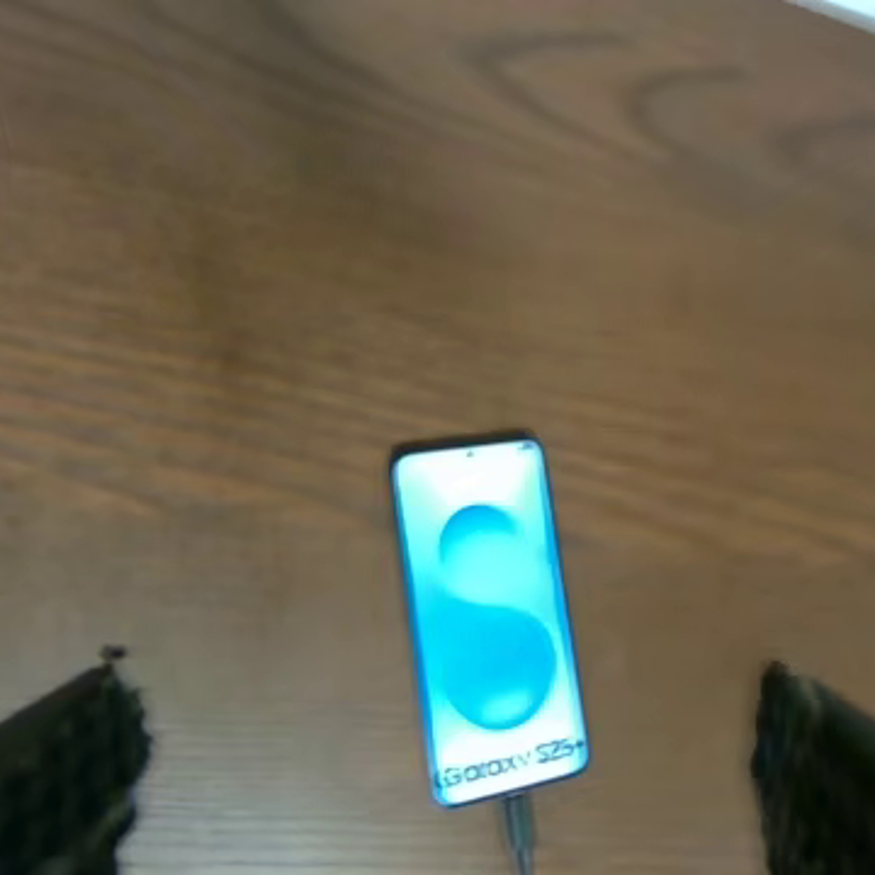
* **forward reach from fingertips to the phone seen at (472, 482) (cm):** 25
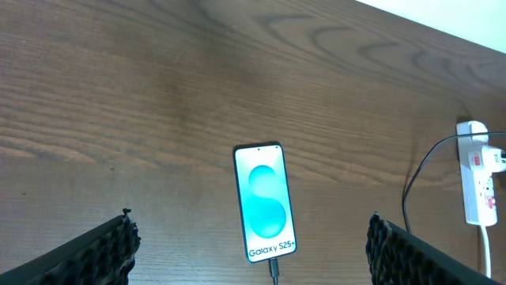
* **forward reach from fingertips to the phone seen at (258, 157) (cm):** 25
